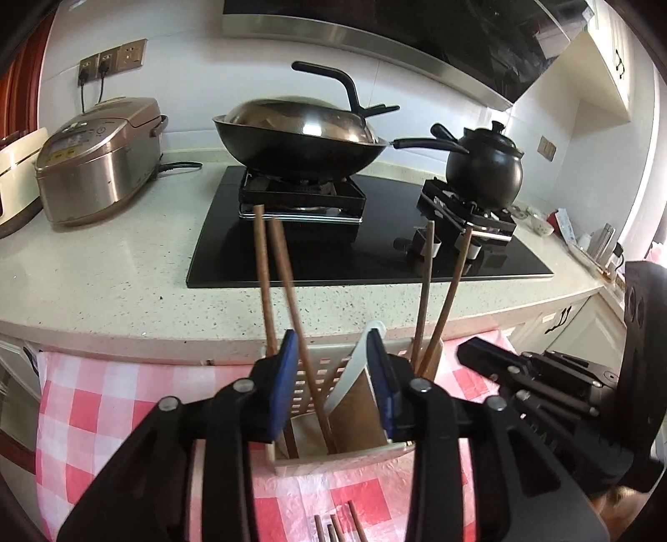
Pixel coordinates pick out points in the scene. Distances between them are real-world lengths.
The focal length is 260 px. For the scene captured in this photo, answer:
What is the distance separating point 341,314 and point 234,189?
362mm

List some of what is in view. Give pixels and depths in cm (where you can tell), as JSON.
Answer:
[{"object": "speckled counter", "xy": [104, 287]}, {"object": "black glass hob", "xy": [375, 254]}, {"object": "white spoon", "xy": [354, 371], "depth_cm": 18.6}, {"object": "black clay pot", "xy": [484, 166], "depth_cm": 48.3}, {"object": "cream perforated utensil holder", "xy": [317, 371]}, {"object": "steel rice cooker", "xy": [96, 158]}]

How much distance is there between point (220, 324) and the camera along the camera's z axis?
238 mm

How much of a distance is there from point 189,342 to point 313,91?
687 mm

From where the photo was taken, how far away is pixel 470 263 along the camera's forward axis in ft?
1.406

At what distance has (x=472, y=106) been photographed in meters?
0.676

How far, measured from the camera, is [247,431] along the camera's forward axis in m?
0.067

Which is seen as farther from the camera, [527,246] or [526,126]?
[526,126]

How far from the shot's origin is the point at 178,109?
50.9 centimetres

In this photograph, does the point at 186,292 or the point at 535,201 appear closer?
the point at 186,292

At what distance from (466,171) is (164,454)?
0.663m

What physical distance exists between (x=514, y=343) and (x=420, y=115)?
2.493 feet

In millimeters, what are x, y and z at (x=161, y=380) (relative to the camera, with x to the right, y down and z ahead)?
(-218, 135, 255)

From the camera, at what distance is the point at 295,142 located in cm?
29.8

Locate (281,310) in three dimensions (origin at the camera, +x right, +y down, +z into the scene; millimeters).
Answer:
(-54, 38, 269)

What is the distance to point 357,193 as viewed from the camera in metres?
0.423

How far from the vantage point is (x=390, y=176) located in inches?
30.46

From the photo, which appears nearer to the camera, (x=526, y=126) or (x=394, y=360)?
(x=394, y=360)
